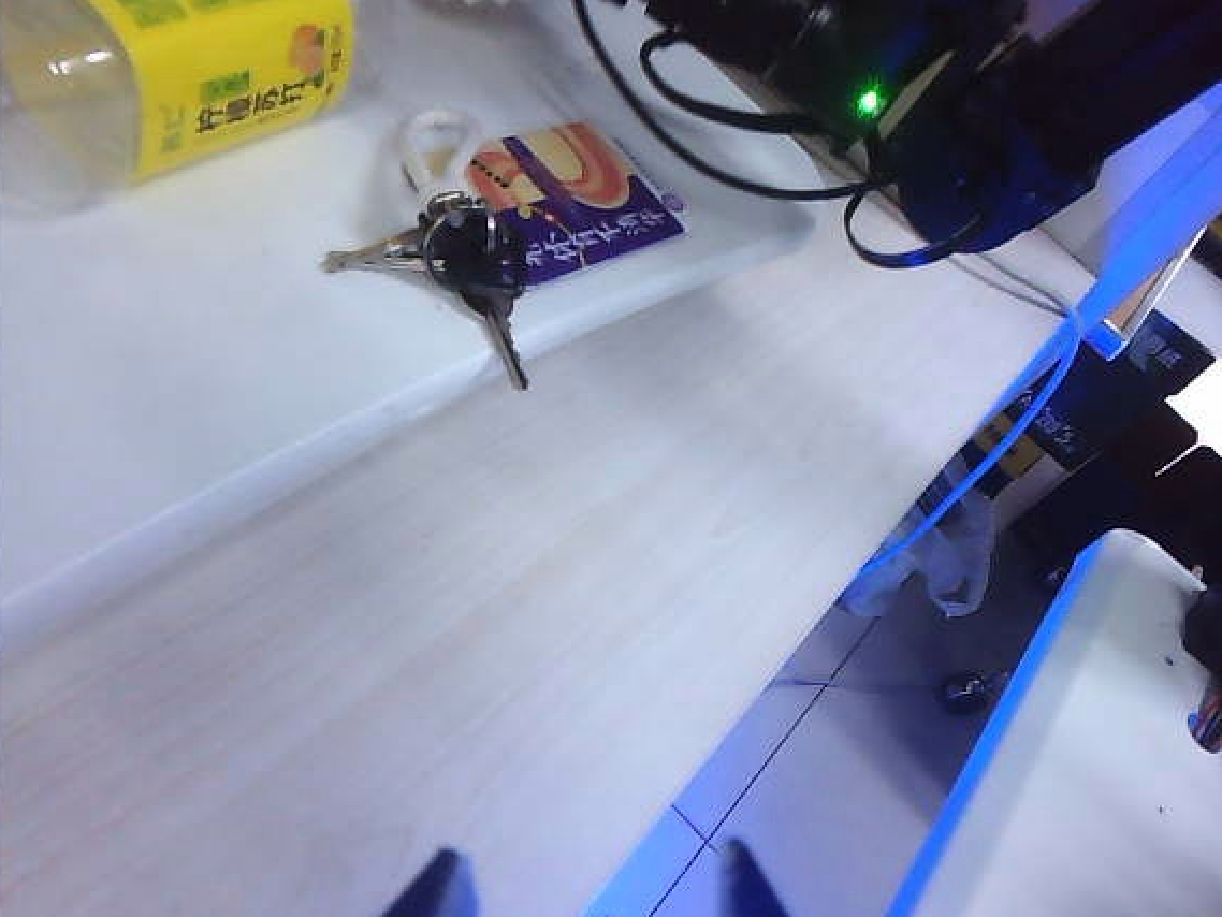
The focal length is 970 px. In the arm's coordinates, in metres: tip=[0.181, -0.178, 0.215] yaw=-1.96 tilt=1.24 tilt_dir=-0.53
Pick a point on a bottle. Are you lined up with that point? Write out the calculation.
Bottle: pixel (132, 71)
Going straight down, the gripper lands: below the image
Gap right in the image ~ -0.123 m
Gap up in the image ~ 0.224 m
Image right, in the arm's axes = (cos(yaw), sin(yaw)) = (cos(-1.96), sin(-1.96)) = (-0.379, -0.925)
Image up, in the arm's axes = (-sin(yaw), cos(yaw)) = (0.925, -0.379)
Move = gap right * image right + gap up * image up = -0.123 * (-0.379, -0.925) + 0.224 * (0.925, -0.379) = (0.254, 0.029) m
New position = tip + move = (0.181, -0.178) + (0.254, 0.029) = (0.435, -0.149) m
Length of the move = sqrt(0.254**2 + 0.029**2) = 0.256 m
Lined up (within 0.02 m)? 0.256 >= 0.02, so no
